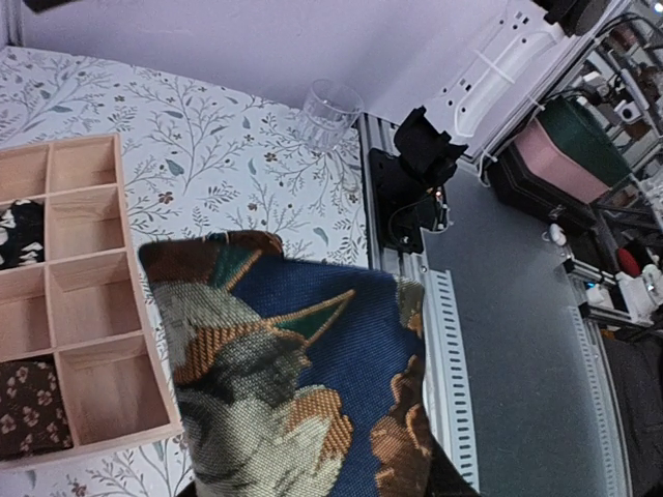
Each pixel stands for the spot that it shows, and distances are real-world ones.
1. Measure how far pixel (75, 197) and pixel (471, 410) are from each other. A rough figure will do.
49 centimetres
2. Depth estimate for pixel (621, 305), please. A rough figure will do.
68 centimetres
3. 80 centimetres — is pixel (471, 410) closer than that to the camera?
Yes
